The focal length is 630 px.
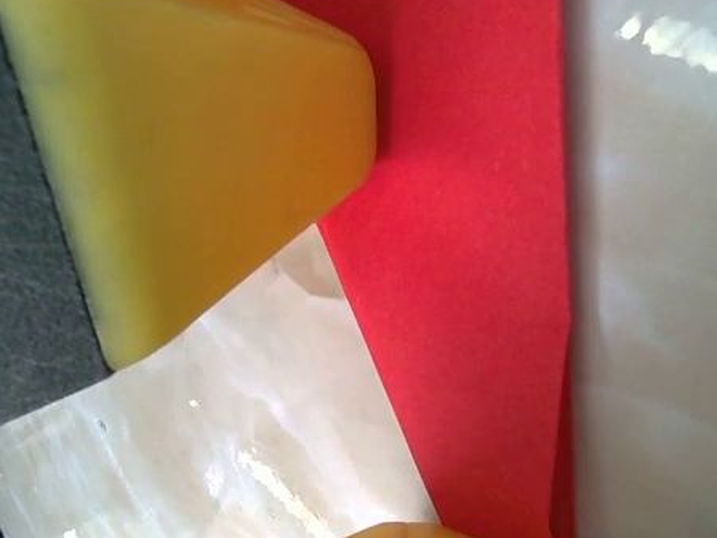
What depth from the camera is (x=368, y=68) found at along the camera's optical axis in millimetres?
74

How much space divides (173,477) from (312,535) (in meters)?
0.054

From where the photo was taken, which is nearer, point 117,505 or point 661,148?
point 661,148

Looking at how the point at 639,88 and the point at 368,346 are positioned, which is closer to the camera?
the point at 639,88

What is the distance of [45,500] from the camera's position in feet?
0.831

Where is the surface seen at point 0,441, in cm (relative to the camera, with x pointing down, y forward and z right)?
(7.6, 28.4, -15.7)

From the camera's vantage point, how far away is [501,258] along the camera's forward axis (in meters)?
0.070

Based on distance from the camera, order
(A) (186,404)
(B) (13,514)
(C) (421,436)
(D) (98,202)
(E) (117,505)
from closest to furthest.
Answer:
(D) (98,202), (C) (421,436), (A) (186,404), (E) (117,505), (B) (13,514)

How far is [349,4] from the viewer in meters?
0.078

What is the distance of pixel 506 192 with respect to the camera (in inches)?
2.69

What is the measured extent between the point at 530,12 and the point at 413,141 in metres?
0.020

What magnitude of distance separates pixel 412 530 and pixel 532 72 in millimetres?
59

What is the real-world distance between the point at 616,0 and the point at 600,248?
2.3 centimetres

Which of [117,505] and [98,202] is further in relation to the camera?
[117,505]

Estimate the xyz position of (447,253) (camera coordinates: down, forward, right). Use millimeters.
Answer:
(-2, 76, 11)

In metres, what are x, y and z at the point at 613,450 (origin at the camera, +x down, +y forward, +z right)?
(0.020, 0.066, 0.028)

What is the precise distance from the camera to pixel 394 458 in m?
0.093

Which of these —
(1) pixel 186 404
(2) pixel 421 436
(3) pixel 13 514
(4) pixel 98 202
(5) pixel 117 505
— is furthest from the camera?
(3) pixel 13 514

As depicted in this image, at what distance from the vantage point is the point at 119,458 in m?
0.179

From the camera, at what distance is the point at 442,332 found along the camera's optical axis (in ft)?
0.260

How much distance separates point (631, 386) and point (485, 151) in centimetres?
3.0

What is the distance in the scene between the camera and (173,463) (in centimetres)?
15.2
